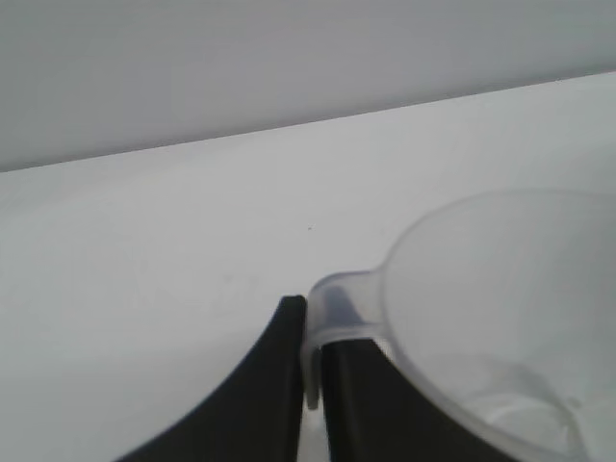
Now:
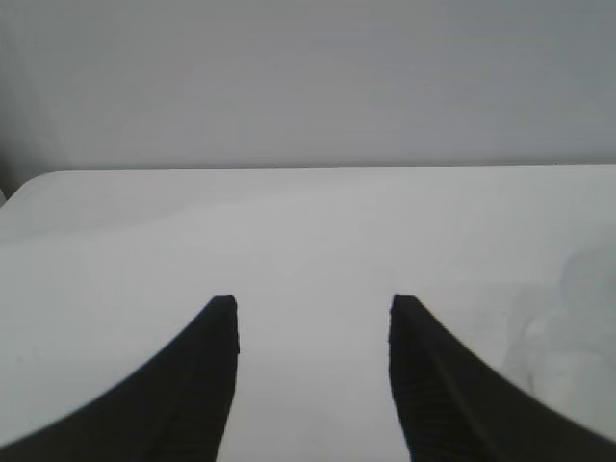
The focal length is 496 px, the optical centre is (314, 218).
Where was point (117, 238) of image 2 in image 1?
out of view
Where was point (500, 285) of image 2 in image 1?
[407, 268]
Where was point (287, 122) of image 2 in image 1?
[106, 80]
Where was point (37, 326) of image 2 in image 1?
out of view
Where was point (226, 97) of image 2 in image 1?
[4, 56]
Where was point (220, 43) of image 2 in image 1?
out of view
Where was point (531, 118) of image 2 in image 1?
[445, 24]
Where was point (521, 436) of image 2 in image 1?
on the gripper
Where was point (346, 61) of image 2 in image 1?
out of view
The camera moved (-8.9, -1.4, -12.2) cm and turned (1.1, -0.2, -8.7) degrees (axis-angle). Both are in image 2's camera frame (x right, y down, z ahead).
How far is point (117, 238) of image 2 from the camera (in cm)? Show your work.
Match in image 1: out of view, so can't triangulate
Estimated depth: about 38.2 cm
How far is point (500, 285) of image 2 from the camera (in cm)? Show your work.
Match in image 1: (407, 268)
Lens distortion: small
Without the rotation = (407, 268) rotated by (-1.1, 0.2, 8.7) degrees = (400, 291)
Parallax in x = 400 - 500 = -100 px
Pixels from centre = 400 - 314 = 86 px
Depth = (focal length * move right - pixels from centre * move ahead) / parallax = (496 * (-8.9) - 86 * (-12.2)) / (-100) = (-4414.4 - (-1049.2)) / (-100) = -3365.2 / (-100) = 33.7 cm
